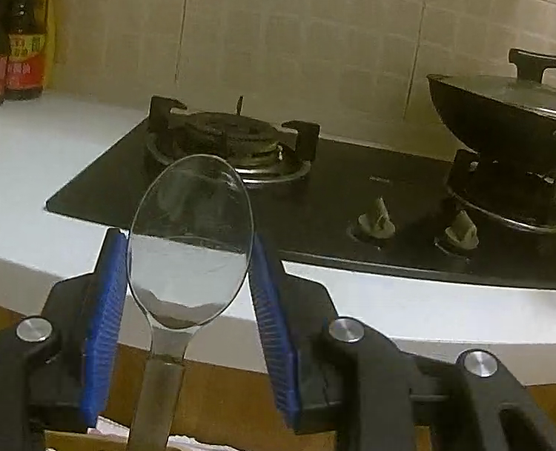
Could you tell me how far apart the spot at (55, 20) and the spot at (444, 157) really are?
Answer:
~83.9 centimeters
Could you estimate how far the spot at (488, 287) is from the camera?
Answer:
~41.2 centimeters
Which one is more distant from the lens: the spot at (50, 387) or the spot at (181, 267)?
Answer:
the spot at (181, 267)
I want to know how far the spot at (509, 209) is from the camera.
Answer:
~57.8 centimeters
Estimate how far from the lens the spot at (444, 157) is.
Answer:
~89.6 centimeters
For this image, determine the depth of the spot at (55, 20).
Answer:
~75.5 centimeters
What distance separates the spot at (445, 218) from the camera?
Answer:
~53.9 centimeters
